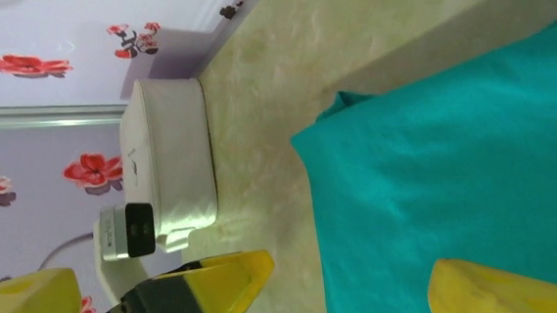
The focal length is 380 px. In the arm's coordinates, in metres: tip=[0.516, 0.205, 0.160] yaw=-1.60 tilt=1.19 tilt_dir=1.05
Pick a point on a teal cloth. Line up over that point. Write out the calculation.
Teal cloth: at (427, 171)
Where the gripper would land: (544, 225)
Error right in the image: about -0.044 m
Error up in the image: about 0.018 m
Image right, in the arm's axes = (cos(yaw), sin(yaw)) = (cos(-1.60), sin(-1.60)) = (-0.029, -1.000)
Image up, in the arm's axes = (-sin(yaw), cos(yaw)) = (1.000, -0.029)
Move = error right * image right + error up * image up = -0.044 * (-0.029, -1.000) + 0.018 * (1.000, -0.029) = (0.019, 0.043) m
Target = tip + move = (0.516, 0.205) + (0.019, 0.043) = (0.535, 0.248) m
Length of the move = sqrt(0.019^2 + 0.043^2) = 0.047 m
Lined up already (within 0.02 m)? 0.047 >= 0.02, so no
